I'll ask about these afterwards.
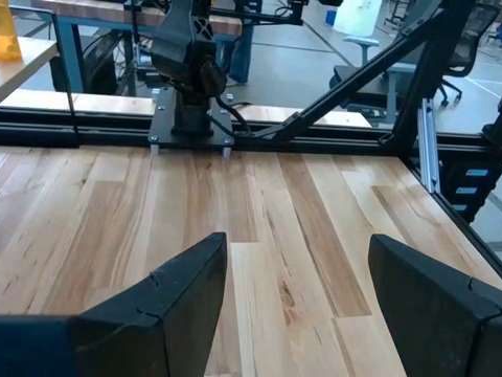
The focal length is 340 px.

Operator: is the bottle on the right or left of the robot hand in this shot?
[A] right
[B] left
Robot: [B] left
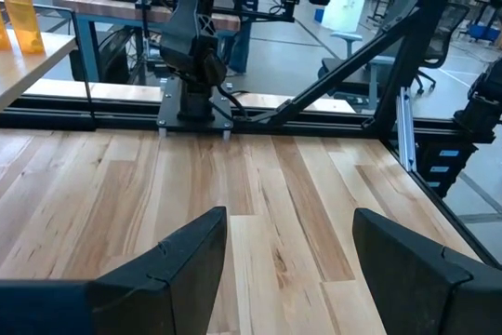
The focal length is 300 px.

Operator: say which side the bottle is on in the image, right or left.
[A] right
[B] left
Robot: [B] left
